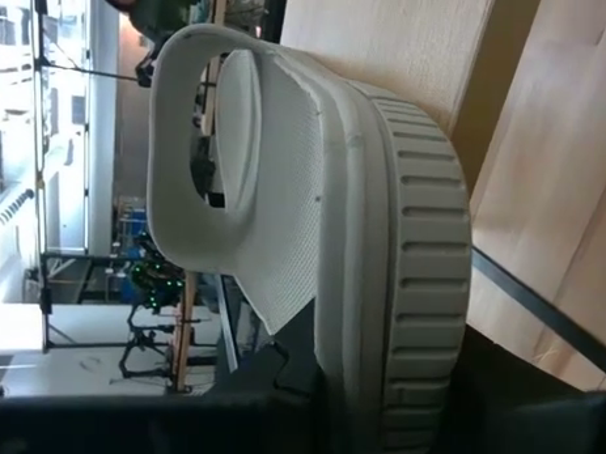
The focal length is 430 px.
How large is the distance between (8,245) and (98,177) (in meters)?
1.112

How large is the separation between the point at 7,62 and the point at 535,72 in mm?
4952

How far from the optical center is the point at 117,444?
0.037 m

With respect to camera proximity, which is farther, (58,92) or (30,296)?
(30,296)

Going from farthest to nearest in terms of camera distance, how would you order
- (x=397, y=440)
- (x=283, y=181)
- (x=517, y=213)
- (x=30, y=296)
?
(x=30, y=296), (x=517, y=213), (x=283, y=181), (x=397, y=440)

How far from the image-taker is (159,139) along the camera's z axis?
0.544 feet

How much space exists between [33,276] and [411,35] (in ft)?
17.775

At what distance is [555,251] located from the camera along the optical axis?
0.767 feet

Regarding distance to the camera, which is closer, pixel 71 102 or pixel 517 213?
pixel 517 213

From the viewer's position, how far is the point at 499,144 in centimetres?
28.3

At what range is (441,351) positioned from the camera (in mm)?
65

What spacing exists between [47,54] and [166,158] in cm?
477.9

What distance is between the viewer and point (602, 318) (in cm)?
20.4

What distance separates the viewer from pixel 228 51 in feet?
0.529

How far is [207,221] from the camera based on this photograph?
186 mm

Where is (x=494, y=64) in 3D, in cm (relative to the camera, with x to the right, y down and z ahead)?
(4.1, -3.5, 8.9)

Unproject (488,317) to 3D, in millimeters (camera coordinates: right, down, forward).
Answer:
(127, 62, 280)

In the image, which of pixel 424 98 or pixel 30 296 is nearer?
pixel 424 98

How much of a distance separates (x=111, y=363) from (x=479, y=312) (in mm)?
4797

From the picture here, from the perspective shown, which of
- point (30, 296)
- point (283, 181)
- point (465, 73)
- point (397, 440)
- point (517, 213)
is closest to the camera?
point (397, 440)

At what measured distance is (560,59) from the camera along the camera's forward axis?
0.787ft

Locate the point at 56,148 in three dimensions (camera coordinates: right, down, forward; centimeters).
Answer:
(-246.7, -78.8, 439.6)

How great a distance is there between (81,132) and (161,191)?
4.841 m
